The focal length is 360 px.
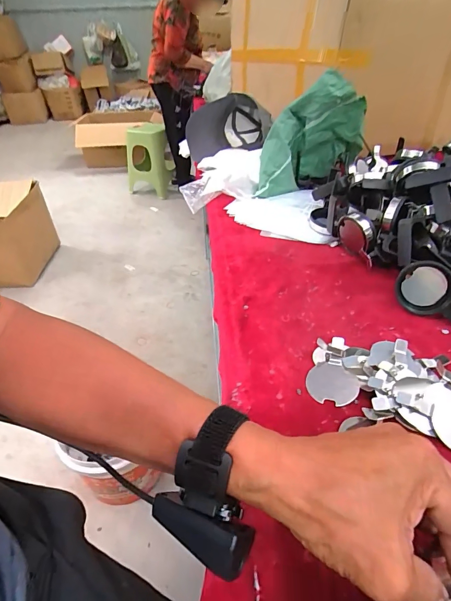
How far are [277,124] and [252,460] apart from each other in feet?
2.29

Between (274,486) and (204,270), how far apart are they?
1.66m

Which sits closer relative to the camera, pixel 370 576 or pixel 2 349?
pixel 370 576

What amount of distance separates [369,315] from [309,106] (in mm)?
461

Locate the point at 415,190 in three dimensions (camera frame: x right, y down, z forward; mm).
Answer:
(287, -167, 540)

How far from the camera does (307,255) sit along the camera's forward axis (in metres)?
0.60

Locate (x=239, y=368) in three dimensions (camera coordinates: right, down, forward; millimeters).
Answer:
(16, 78, 409)

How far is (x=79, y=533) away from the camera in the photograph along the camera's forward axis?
0.37 metres

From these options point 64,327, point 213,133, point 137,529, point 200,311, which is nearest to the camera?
point 64,327

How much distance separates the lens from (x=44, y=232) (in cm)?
169.4

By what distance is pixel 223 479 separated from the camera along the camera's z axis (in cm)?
21.4

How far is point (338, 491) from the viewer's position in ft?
0.64

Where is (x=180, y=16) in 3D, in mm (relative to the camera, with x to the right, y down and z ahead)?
(-217, -1363, 1721)

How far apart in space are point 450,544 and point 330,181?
0.61 meters

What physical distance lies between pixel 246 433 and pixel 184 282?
1.48m

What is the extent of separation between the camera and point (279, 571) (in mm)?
259

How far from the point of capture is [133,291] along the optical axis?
1.65 m

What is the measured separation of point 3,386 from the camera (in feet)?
0.83

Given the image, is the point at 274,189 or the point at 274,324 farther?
the point at 274,189

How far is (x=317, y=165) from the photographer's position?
2.650 feet

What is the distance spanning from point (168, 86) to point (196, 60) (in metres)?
0.20

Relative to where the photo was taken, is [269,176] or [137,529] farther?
[137,529]

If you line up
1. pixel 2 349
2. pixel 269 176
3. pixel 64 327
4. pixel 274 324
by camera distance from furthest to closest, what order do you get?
pixel 269 176
pixel 274 324
pixel 64 327
pixel 2 349
